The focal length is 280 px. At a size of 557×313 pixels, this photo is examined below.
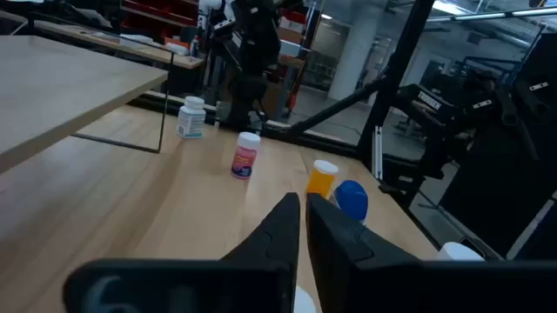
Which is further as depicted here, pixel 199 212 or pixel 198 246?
pixel 199 212

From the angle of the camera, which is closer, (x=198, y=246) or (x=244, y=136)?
(x=198, y=246)

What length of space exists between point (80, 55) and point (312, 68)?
12.737 ft

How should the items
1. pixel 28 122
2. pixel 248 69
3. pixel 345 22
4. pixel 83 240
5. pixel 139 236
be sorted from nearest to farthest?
pixel 28 122 < pixel 83 240 < pixel 139 236 < pixel 248 69 < pixel 345 22

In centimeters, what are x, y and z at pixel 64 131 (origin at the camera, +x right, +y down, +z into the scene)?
(-15.2, -1.9, 19.6)

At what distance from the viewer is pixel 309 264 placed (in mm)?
355

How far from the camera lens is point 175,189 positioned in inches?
16.48

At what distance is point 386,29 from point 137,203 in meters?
4.394

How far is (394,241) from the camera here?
1.532ft

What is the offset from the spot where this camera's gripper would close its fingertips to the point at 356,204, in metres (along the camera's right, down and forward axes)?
(0.088, 0.039, 0.252)

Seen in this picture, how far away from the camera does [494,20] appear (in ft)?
11.407

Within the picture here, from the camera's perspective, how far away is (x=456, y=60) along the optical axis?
12.062ft

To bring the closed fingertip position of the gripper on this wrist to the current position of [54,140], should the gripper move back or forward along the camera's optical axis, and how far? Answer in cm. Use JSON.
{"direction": "forward", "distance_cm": 7.7}

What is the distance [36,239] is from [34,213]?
43mm

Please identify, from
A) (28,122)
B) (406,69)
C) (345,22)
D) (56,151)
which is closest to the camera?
(28,122)

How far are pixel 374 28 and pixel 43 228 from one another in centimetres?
439.2

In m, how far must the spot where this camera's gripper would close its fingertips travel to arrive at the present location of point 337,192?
0.282

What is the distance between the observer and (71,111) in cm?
21.3

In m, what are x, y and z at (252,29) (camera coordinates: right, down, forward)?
(-0.056, -0.263, 0.569)

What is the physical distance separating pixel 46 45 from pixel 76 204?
21.9 centimetres

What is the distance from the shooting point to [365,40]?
3963 millimetres

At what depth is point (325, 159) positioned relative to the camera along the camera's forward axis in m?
0.735

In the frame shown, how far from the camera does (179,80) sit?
7.675 feet

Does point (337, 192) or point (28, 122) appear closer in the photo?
point (28, 122)

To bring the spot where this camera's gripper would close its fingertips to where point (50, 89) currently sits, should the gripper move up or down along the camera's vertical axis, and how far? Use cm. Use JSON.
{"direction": "up", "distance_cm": 7.9}

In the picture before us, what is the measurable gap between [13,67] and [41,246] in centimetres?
17.1

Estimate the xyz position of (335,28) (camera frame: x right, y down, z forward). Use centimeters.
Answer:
(76.7, -182.7, 390.6)
